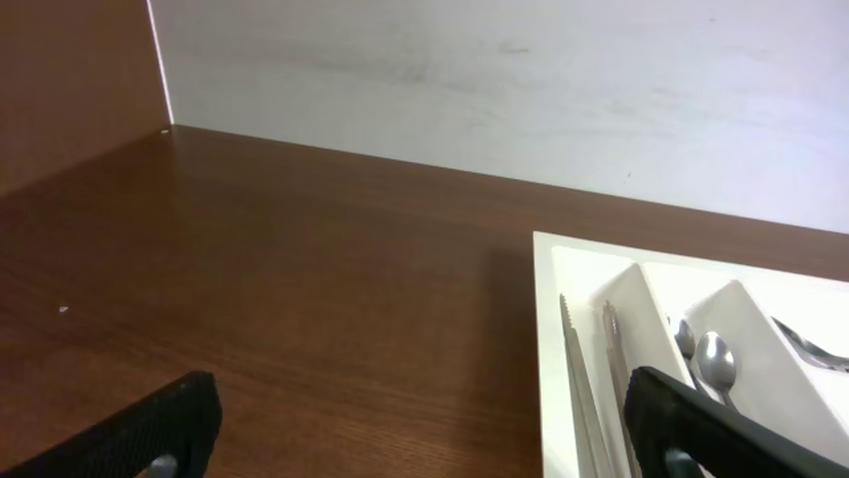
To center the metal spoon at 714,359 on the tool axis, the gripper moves 22 centimetres to the right and 15 centimetres down.
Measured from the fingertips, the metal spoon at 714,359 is 33 centimetres away.
